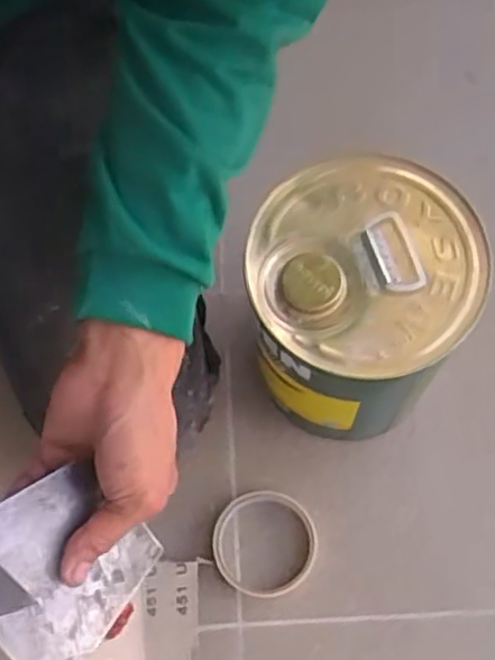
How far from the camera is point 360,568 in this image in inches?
25.25

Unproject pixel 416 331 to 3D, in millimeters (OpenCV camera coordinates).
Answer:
(109, 1, 498)

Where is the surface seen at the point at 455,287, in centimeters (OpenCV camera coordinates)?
(13.6, -2.7, 51.0)

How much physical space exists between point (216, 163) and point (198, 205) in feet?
0.079

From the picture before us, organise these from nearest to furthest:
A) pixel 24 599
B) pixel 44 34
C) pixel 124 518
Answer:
pixel 24 599, pixel 124 518, pixel 44 34

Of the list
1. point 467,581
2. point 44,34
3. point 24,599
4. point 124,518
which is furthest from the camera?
point 467,581

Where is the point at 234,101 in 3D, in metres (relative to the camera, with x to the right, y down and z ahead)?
(-0.007, -0.120, 0.416)

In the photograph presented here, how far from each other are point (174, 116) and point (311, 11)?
0.107m

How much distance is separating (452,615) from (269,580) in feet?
0.503

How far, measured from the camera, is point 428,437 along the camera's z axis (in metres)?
0.659

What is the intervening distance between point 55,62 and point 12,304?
169 millimetres

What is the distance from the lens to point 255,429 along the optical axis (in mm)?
687

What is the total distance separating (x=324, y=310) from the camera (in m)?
0.513

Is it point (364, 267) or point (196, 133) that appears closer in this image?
point (196, 133)

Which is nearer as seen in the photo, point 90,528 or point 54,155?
point 90,528

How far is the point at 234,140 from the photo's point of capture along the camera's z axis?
42.5 cm

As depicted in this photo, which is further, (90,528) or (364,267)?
(364,267)

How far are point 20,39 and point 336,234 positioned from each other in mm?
233

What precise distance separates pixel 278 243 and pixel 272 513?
250 mm

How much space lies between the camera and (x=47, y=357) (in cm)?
55.2

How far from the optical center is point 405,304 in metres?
0.509

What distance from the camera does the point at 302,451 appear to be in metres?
0.674

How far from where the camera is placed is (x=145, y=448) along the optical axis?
397 mm
